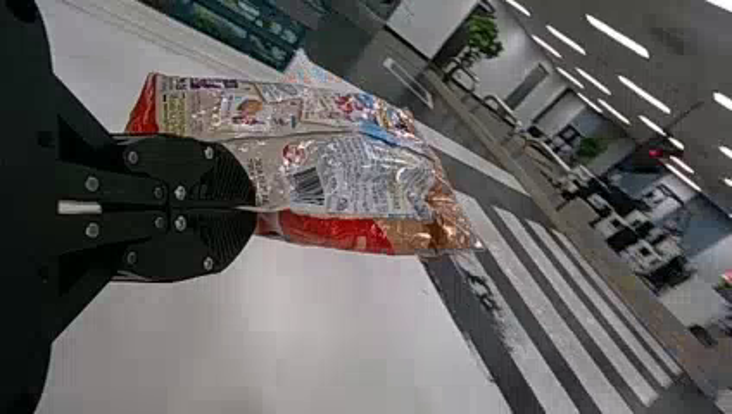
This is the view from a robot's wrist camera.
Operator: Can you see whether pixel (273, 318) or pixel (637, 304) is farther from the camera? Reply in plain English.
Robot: That's pixel (637, 304).
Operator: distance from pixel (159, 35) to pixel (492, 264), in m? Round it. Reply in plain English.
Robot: ~2.9 m
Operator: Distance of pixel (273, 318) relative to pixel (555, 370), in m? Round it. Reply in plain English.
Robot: Best guess: 2.6 m.
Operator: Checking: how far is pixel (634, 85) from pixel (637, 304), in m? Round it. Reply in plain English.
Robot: Approximately 4.4 m.
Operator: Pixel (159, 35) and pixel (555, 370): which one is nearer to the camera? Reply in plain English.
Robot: Pixel (159, 35) is closer to the camera.
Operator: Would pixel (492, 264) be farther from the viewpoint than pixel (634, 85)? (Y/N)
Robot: N
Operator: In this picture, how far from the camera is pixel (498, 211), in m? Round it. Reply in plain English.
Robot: Roughly 4.3 m from the viewpoint.
